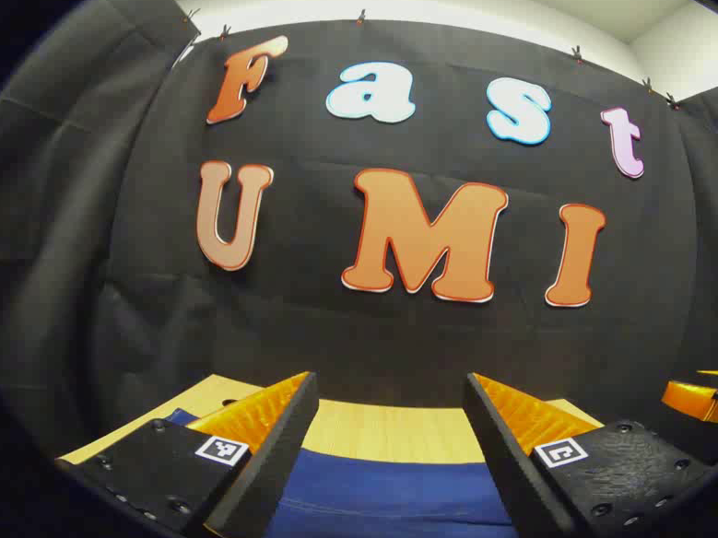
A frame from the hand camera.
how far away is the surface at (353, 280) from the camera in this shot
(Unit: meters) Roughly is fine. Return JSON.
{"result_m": 0.70}
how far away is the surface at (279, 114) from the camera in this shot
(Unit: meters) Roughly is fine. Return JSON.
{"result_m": 0.68}
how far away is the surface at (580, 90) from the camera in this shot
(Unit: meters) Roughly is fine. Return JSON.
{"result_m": 0.54}
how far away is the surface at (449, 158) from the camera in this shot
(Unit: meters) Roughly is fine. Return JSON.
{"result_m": 0.63}
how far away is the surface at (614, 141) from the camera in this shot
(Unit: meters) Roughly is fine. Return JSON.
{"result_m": 0.55}
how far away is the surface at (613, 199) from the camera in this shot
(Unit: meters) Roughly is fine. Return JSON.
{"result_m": 0.57}
